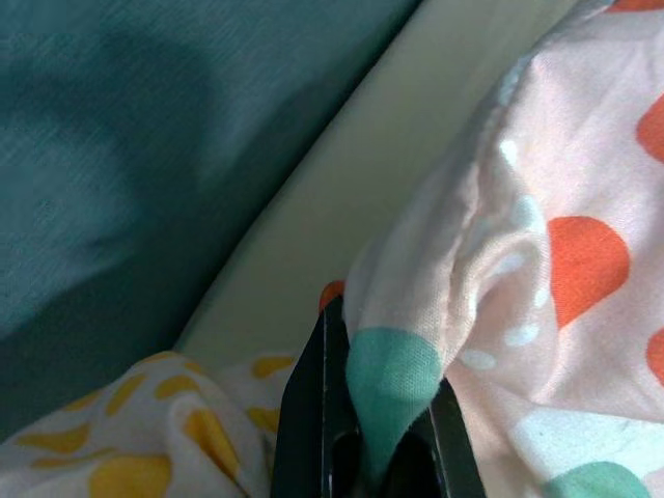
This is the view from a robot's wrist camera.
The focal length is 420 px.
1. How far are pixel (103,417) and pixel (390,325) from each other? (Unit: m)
0.071 metres
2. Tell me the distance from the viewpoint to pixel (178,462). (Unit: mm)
77 millimetres
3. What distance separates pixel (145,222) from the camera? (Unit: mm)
162 millimetres
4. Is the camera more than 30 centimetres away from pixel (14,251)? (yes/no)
no
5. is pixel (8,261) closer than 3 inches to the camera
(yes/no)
no
